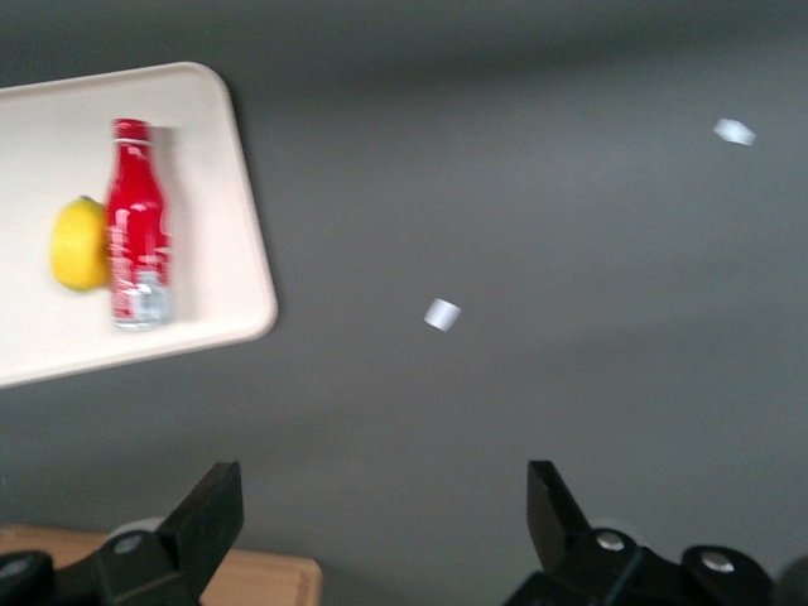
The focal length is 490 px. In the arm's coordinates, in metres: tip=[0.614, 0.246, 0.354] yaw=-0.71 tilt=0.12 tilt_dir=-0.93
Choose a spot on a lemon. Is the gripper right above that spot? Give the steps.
Lemon: at (80, 265)
Spot straight below the gripper: (361, 302)
Error right in the image: about -0.247 m
Error up in the image: about 0.050 m
Image right, in the arm's axes = (cos(yaw), sin(yaw)) = (cos(-0.71), sin(-0.71)) = (0.758, -0.652)
Image up, in the arm's axes = (-sin(yaw), cos(yaw)) = (0.652, 0.758)
Move = error right * image right + error up * image up = -0.247 * (0.758, -0.652) + 0.050 * (0.652, 0.758) = (-0.155, 0.199) m
Goal = tip + move = (0.614, 0.246) + (-0.155, 0.199) = (0.459, 0.445) m
Distance to move = sqrt((-0.155)^2 + 0.199^2) = 0.252 m
Lined up (within 0.02 m)? 0.252 >= 0.02, so no
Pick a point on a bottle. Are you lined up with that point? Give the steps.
Bottle: at (139, 240)
Spot straight below the gripper: (361, 302)
Error right in the image: about -0.197 m
Error up in the image: about 0.071 m
Image right, in the arm's axes = (cos(yaw), sin(yaw)) = (cos(-0.71), sin(-0.71)) = (0.758, -0.652)
Image up, in the arm's axes = (-sin(yaw), cos(yaw)) = (0.652, 0.758)
Move = error right * image right + error up * image up = -0.197 * (0.758, -0.652) + 0.071 * (0.652, 0.758) = (-0.103, 0.182) m
Goal = tip + move = (0.614, 0.246) + (-0.103, 0.182) = (0.511, 0.428) m
Distance to move = sqrt((-0.103)^2 + 0.182^2) = 0.209 m
Lined up (within 0.02 m)? 0.209 >= 0.02, so no
